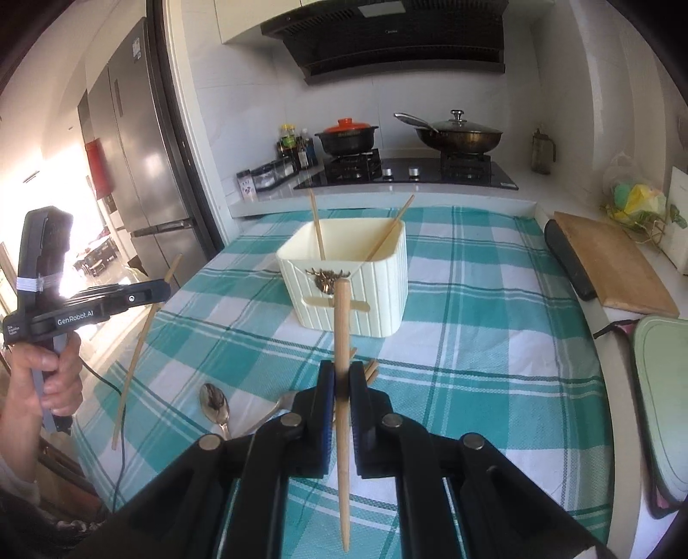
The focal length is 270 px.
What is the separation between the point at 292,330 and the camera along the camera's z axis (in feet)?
1.34

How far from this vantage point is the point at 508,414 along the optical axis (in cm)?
23.3

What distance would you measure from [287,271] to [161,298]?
6.90 inches

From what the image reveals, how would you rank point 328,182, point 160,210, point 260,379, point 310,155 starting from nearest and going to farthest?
point 260,379, point 328,182, point 160,210, point 310,155

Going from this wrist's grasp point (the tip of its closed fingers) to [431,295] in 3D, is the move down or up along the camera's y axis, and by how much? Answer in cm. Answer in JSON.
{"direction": "up", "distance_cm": 4.0}

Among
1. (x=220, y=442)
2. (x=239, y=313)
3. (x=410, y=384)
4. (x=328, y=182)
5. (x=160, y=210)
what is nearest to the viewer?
(x=220, y=442)

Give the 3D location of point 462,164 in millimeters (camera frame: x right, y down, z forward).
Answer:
(414, -448, 742)

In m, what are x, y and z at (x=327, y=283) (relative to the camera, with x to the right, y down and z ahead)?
(-0.015, -0.018, 0.327)

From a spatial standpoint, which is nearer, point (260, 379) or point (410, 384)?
point (410, 384)

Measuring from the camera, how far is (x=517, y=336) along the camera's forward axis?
0.31m

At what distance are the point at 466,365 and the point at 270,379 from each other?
0.26m

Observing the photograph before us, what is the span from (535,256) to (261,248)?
2.178 feet

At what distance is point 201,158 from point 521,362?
1028mm

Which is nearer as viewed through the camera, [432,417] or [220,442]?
[220,442]

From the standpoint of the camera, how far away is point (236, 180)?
91.9 cm

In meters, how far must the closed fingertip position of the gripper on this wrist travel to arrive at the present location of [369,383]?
0.19

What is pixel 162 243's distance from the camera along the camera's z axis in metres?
1.15

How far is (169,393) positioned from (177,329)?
165mm

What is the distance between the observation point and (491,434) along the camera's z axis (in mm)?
221

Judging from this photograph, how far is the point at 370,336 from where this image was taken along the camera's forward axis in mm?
368

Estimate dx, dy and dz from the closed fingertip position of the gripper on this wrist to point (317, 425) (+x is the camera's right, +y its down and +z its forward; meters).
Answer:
(-0.008, 0.004, -0.052)

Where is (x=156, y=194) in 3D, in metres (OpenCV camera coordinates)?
(-0.841, -0.474, 0.932)

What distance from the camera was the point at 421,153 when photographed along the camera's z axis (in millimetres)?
1042

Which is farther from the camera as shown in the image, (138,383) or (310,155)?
(310,155)

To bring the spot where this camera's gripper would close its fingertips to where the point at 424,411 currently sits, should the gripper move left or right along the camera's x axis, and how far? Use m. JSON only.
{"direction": "right", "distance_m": 0.094}

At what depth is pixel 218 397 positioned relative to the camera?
0.30 meters

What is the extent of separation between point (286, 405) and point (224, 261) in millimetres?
492
